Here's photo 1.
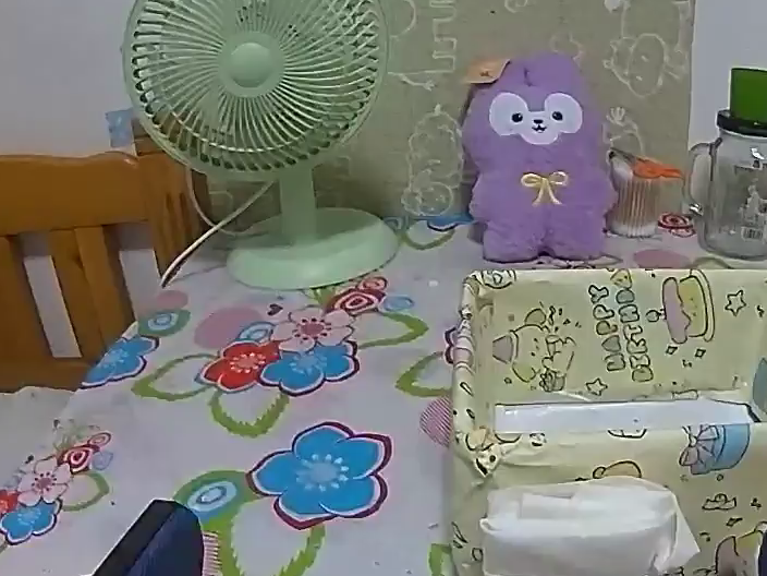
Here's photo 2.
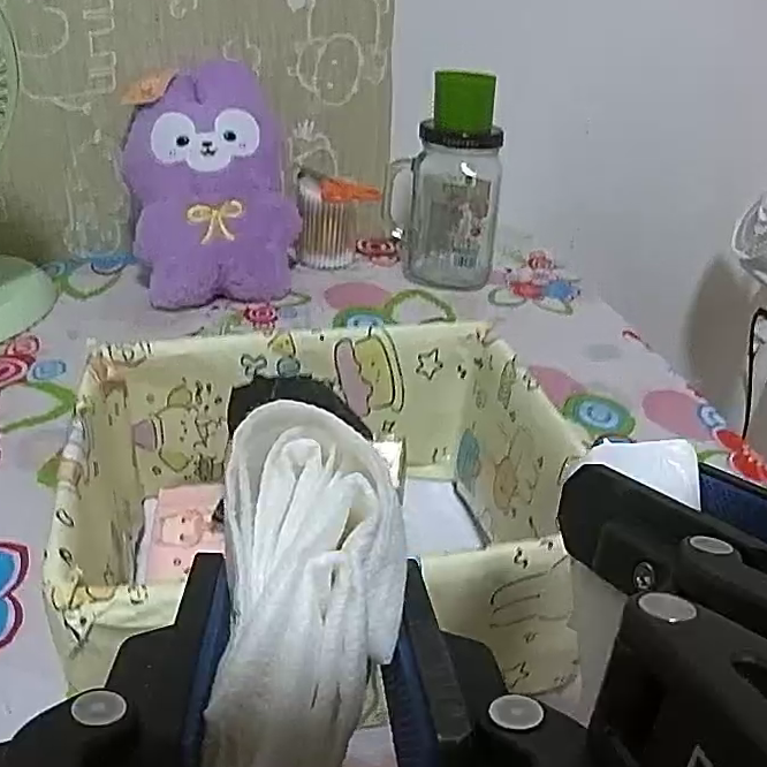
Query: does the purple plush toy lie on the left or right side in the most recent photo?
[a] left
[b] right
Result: [a]
